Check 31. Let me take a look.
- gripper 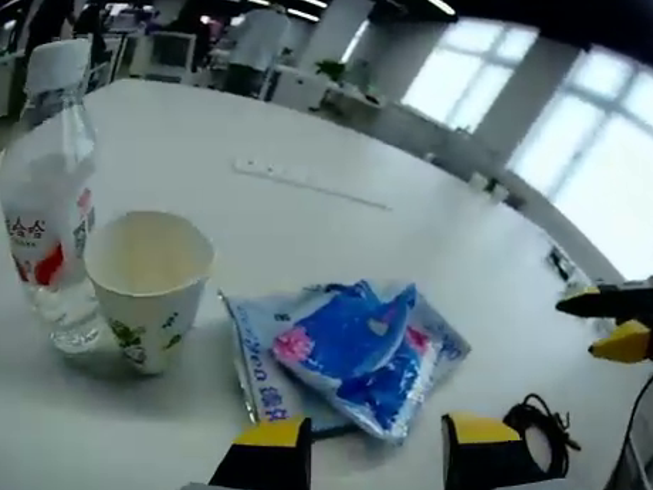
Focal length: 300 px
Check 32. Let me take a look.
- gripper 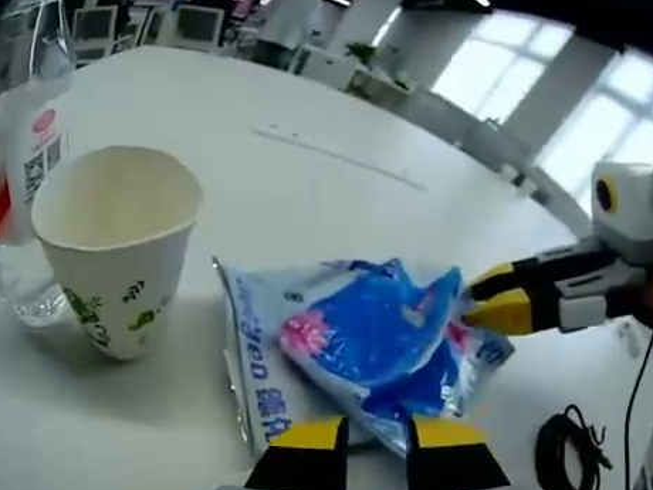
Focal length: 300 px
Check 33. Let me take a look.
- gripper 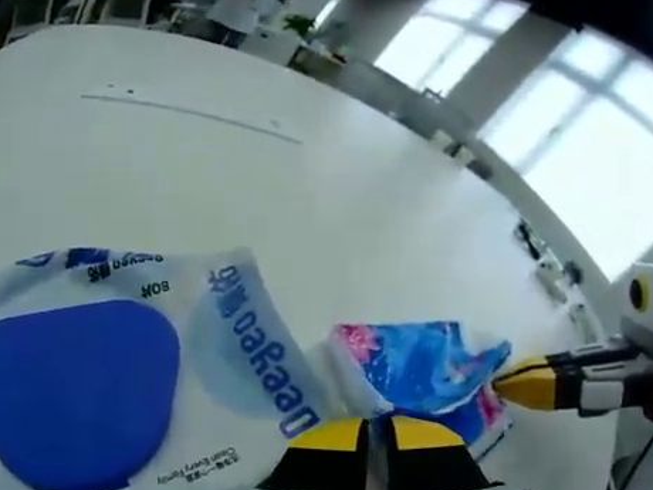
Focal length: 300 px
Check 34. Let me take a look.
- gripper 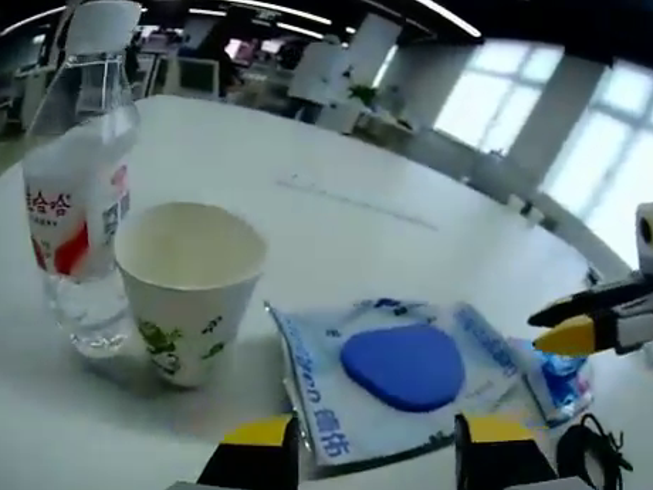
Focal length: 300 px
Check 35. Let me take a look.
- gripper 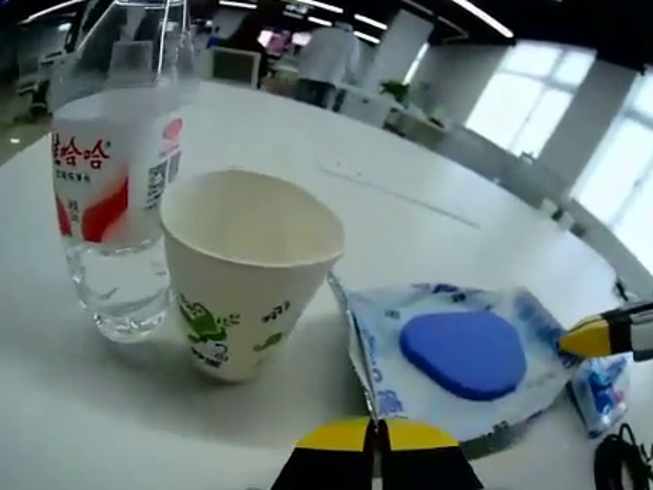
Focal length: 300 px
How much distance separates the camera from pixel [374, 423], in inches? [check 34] Close to 5.9 in.
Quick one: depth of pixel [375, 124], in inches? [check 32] It's 27.9 in away.
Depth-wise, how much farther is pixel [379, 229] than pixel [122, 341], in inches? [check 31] That's about 12.5 in.
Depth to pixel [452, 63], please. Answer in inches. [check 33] 104.9 in from the camera.
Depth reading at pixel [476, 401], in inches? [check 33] That's 6.5 in.
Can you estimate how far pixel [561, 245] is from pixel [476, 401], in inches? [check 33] I get 84.3 in.
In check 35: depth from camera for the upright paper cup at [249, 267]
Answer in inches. The upright paper cup at [249, 267] sits about 3.4 in away.
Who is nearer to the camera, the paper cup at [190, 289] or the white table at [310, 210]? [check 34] The paper cup is nearer.
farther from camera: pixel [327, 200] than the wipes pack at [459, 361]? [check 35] Yep
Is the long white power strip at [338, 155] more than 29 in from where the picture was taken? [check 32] Nope
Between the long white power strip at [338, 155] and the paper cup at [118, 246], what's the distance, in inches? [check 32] Roughly 14.9 in in a straight line.
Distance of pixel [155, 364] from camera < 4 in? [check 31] Nope
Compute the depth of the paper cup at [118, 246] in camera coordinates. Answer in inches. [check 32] That's 2.9 in.
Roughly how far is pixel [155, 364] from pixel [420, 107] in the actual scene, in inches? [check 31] It comes to 168.9 in.
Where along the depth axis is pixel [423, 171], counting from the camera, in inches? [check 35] Roughly 25.6 in from the viewpoint.
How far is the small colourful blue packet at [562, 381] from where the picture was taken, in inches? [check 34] The camera is 8.7 in from the small colourful blue packet at [562, 381].
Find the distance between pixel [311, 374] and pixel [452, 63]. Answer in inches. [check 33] They're about 139.7 in apart.
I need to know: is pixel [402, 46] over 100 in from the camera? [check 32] Yep
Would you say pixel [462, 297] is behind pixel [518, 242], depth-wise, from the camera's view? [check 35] Nope
